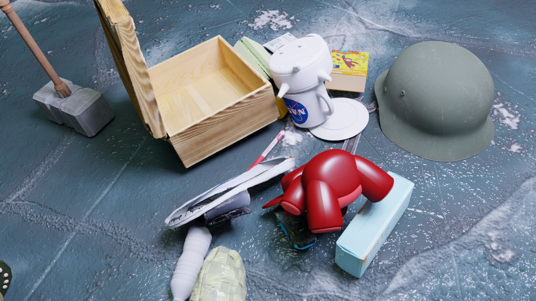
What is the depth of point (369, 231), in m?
0.614
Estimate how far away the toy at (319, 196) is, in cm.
63.2
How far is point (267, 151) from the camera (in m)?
0.800
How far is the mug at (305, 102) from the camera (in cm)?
81.2
